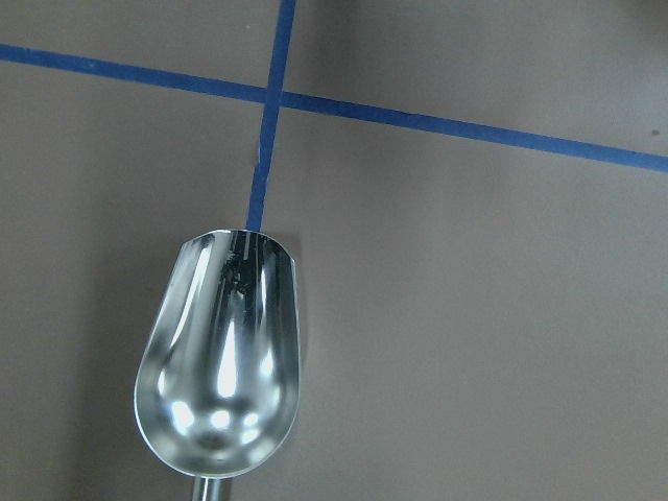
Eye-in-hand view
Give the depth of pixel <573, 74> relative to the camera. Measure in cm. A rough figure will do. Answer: Approximately 32 centimeters
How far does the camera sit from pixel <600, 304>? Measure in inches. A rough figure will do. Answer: Approximately 13 inches
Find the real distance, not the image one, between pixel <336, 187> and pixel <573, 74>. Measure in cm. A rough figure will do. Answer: Approximately 18 centimeters
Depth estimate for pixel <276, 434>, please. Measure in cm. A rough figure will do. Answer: Approximately 30 centimeters
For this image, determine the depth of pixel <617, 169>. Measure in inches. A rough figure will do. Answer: Approximately 13 inches
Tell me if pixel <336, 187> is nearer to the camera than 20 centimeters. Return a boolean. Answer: False
